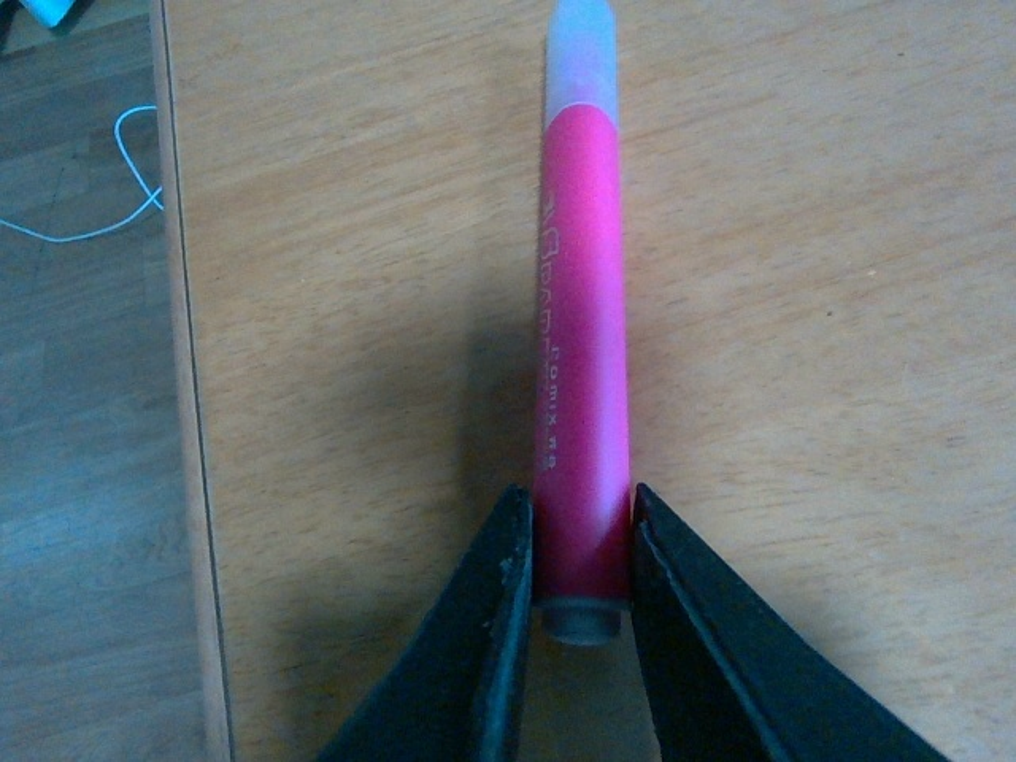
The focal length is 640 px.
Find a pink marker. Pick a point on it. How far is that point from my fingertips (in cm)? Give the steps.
Where the fingertips would meet: at (571, 505), depth ≈ 10.2 cm
Pink marker: at (583, 318), depth ≈ 10.7 cm
Forward = object depth - fingertip depth = 10.7 - 10.2 = 0.5 cm
Right of the fingertips ≈ 0.3 cm
Down from the fingertips ≈ -3.1 cm
Total distance = √(forward² + right² + down²) = √(0.5² + 0.3² + (-3.1)²) = 3.2 cm
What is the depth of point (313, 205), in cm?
14.2
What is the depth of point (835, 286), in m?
0.120
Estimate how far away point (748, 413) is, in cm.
11.2
